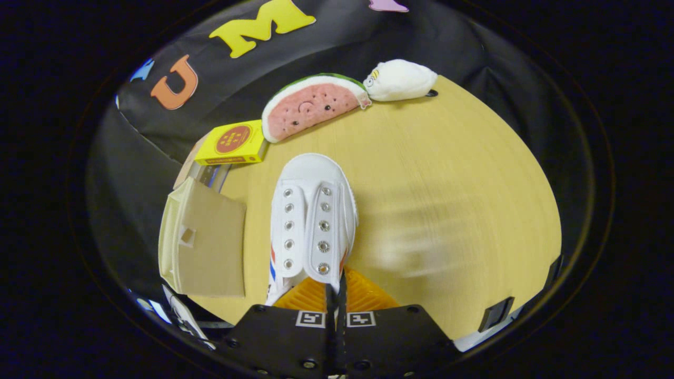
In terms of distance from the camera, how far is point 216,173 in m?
0.461

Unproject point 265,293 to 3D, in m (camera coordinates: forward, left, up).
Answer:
(0.255, 0.155, -0.235)

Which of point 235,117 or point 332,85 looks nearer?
point 332,85

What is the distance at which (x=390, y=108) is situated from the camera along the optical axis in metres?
0.373

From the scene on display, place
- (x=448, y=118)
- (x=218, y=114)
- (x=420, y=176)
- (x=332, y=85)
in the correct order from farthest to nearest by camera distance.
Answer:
(x=218, y=114), (x=332, y=85), (x=448, y=118), (x=420, y=176)

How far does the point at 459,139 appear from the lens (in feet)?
0.878

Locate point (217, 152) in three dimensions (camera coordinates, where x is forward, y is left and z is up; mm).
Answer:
(413, 393, 142)

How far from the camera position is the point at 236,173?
1.514 ft

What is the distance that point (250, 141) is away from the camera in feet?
1.423

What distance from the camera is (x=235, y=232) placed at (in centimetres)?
32.3

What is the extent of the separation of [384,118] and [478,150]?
0.234m

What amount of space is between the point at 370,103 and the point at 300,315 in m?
0.483

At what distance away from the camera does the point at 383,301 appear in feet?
0.266

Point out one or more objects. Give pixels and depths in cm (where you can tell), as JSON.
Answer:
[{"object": "plush watermelon slice", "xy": [310, 105], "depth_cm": 35.7}, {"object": "white plush toy", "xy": [400, 79], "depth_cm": 29.1}, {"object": "wooden table", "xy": [447, 173], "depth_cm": 25.1}, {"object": "yellow carton", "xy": [233, 143], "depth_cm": 42.9}, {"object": "dark clip", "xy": [495, 313]}, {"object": "cardboard storage box", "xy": [205, 242], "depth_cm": 23.3}]

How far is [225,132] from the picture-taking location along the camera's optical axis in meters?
0.457

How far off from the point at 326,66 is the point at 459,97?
50.0cm

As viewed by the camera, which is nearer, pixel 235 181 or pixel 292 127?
pixel 292 127

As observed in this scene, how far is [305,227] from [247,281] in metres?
0.304
